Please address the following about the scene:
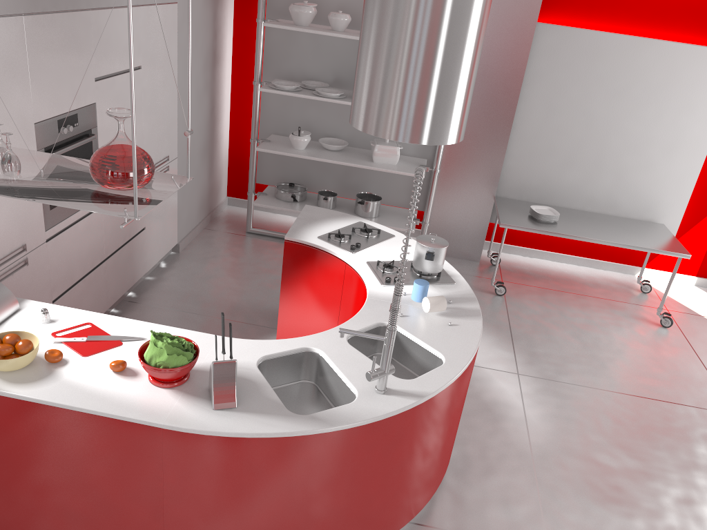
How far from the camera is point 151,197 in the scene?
6.89 ft

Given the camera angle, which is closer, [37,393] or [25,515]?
[37,393]

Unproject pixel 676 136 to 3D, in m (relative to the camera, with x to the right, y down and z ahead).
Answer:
(2.80, -1.11, 5.31)

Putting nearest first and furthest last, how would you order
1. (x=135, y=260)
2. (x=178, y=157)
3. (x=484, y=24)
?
(x=484, y=24) → (x=135, y=260) → (x=178, y=157)

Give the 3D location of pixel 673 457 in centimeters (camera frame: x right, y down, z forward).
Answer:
(195, 117, 373)

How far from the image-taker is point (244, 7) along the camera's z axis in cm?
567

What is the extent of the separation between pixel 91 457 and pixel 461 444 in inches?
82.4

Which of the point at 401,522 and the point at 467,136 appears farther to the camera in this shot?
the point at 467,136

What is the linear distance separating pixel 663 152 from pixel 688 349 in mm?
1725

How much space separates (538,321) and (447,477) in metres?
2.11

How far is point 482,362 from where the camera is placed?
4400 mm

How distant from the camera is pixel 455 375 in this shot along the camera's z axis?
2683 millimetres

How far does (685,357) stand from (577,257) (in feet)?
5.34

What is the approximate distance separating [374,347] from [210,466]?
1.07m

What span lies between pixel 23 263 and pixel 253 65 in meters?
3.37

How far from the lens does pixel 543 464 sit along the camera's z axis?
3524 mm

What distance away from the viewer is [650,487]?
3.47 m

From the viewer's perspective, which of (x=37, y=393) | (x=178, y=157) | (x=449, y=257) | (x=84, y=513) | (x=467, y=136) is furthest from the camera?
(x=449, y=257)

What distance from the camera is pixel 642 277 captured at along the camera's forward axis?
20.2 feet

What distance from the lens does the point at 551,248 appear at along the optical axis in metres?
6.21

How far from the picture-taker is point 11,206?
3.02 m

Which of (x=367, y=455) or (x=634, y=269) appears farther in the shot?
(x=634, y=269)

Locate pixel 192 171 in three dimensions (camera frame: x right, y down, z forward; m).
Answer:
(-1.41, -0.82, 5.38)
